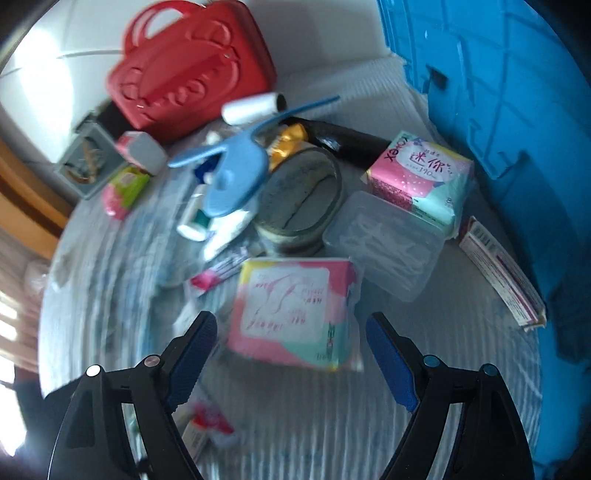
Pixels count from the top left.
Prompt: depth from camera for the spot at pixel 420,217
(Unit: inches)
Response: 6.1 in

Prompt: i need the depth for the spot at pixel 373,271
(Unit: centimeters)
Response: 17.1 cm

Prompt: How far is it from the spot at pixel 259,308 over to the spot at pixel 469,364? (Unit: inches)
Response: 6.5 in

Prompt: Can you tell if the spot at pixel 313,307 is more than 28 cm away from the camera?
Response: no

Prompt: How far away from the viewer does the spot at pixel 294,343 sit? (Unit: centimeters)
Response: 12.4 cm

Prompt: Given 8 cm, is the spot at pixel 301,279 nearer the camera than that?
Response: no

